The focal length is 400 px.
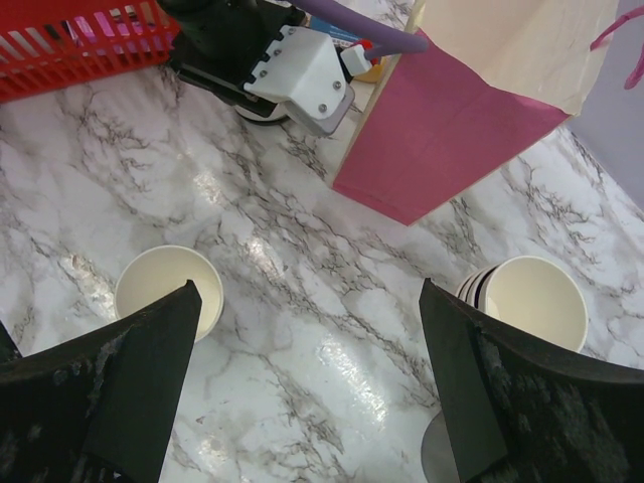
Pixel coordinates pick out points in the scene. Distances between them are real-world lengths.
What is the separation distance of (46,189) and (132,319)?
43.6 cm

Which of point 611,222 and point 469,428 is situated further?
point 611,222

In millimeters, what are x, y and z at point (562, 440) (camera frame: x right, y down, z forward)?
(38, 31, 62)

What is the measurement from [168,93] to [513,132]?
0.411 m

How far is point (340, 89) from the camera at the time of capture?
283 mm

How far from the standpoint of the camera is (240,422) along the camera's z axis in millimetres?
414

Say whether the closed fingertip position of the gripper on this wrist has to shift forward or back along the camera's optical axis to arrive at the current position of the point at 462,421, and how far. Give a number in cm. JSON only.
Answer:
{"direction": "back", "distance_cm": 4.2}

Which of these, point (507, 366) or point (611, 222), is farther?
point (611, 222)

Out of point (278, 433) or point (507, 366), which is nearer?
point (507, 366)

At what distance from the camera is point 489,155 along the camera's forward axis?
0.286 m

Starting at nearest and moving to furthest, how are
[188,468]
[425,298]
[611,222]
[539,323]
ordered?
1. [425,298]
2. [539,323]
3. [188,468]
4. [611,222]

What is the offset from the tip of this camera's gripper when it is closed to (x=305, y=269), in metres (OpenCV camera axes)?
(-0.016, 0.010, 0.309)

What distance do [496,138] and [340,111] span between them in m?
0.110

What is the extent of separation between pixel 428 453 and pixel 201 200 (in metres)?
0.379

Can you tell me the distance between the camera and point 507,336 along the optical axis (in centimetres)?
9.4

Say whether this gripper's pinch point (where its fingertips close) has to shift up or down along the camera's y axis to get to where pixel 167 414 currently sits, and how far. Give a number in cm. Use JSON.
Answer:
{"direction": "down", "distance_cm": 3.2}

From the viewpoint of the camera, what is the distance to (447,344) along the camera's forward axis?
0.393 ft

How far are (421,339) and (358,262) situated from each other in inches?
4.50

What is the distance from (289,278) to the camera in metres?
0.454

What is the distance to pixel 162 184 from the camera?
46.2cm

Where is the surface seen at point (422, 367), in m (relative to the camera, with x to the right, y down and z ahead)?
(0.110, 0.141, 0.447)

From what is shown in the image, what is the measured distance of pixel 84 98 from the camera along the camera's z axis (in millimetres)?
475

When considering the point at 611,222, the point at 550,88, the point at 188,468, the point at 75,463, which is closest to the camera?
the point at 75,463

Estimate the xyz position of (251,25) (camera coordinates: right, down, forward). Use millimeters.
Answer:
(-53, -157, 283)

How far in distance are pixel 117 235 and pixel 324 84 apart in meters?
0.305

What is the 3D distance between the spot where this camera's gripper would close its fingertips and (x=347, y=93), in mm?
193

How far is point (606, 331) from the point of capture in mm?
482
